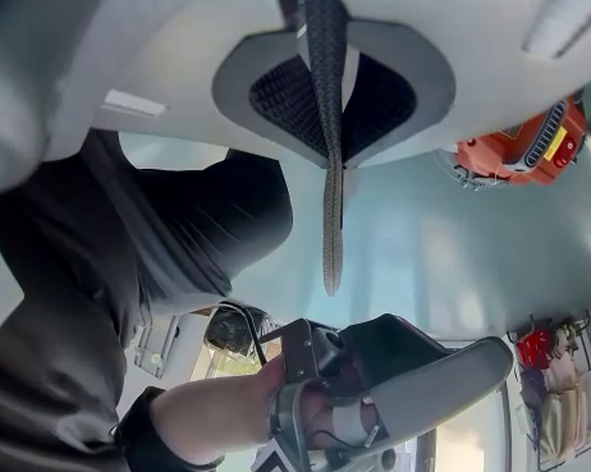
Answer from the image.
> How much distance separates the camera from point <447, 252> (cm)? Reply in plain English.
The camera is 82 cm from point <447, 252>.
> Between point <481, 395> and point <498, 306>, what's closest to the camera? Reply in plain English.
I'd say point <481, 395>.
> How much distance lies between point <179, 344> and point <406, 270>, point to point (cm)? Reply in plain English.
Just about 269 cm.
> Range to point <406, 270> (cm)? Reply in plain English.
Looks like 100 cm.
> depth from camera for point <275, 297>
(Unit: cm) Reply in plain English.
It's roughly 170 cm from the lens.
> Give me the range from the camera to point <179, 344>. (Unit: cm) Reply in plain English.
213 cm from the camera.
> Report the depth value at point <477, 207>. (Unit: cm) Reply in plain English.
I'd say 61 cm.
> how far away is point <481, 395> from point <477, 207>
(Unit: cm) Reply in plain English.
It comes to 92 cm.
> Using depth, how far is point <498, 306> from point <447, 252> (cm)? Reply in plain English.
Looks like 89 cm.
